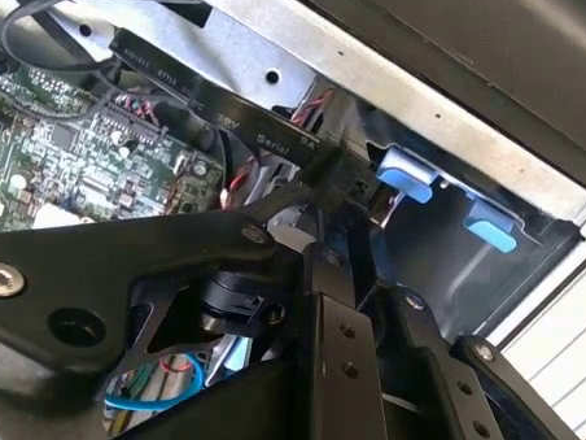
point (213, 24) range from camera ... 184 mm
point (490, 273) depth from viewpoint ... 180 mm
closest to lens, point (525, 242) or point (477, 386) ... point (477, 386)
point (26, 61) depth value ... 273 mm
Distance (point (490, 273), point (213, 24)) ... 132 mm
